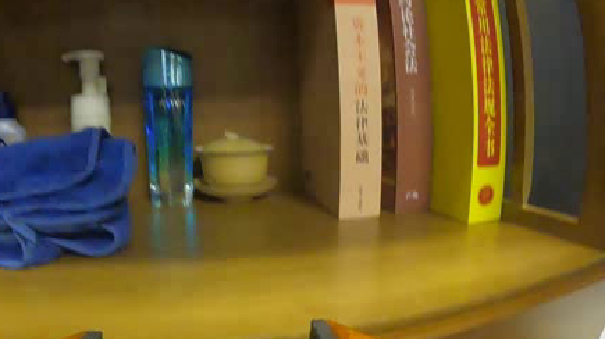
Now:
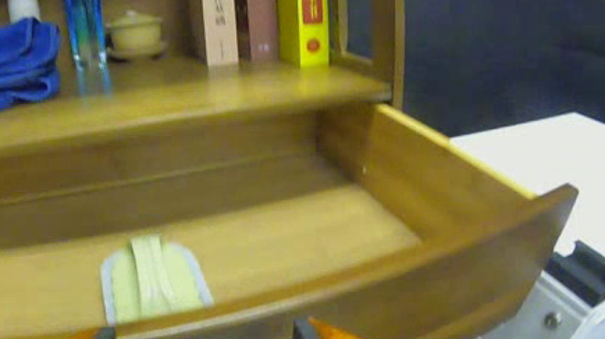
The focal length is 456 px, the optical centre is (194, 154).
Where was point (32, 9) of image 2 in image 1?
[102, 116]
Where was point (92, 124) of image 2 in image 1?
[188, 334]
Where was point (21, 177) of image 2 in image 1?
out of view
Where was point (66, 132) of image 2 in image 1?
out of view
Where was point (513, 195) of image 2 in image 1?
out of view
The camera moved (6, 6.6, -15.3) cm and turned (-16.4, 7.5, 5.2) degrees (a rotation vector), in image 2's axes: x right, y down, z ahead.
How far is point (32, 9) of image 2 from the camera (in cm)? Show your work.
Same point in image 1: (102, 116)
Lens distortion: too large to triangulate
Depth ≈ 60.0 cm
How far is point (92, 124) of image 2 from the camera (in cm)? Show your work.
Same point in image 1: (188, 334)
Lens distortion: too large to triangulate
Depth ≈ 36.5 cm
